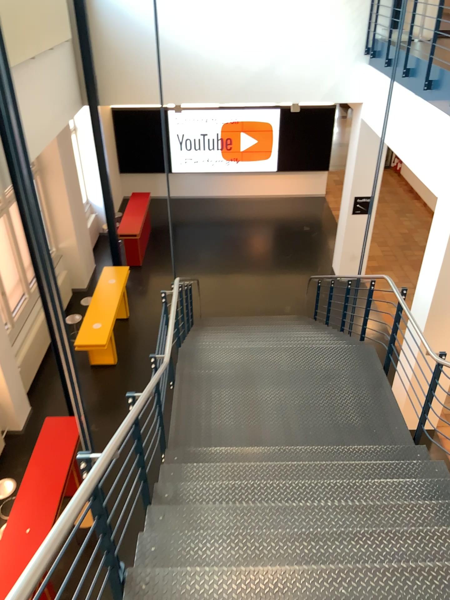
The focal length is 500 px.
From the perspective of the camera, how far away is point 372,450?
13.5 feet

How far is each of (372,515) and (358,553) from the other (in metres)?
0.43

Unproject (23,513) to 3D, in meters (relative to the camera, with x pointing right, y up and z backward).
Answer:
(-0.62, -0.68, -1.55)

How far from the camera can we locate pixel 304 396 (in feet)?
16.2

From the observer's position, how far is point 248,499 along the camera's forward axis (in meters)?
3.28

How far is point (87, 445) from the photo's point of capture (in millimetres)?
2059

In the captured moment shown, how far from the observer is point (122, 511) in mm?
2525

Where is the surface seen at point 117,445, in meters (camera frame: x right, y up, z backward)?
(-0.42, -0.59, -1.95)

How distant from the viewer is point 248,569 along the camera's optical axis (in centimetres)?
249

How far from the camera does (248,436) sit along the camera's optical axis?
14.2ft

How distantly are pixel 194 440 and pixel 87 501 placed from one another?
8.04 ft

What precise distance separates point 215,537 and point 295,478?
0.97 meters

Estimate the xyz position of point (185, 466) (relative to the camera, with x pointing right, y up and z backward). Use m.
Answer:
(-0.29, -1.31, -3.80)

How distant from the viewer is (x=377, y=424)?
4504 mm

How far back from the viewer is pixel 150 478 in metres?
3.43
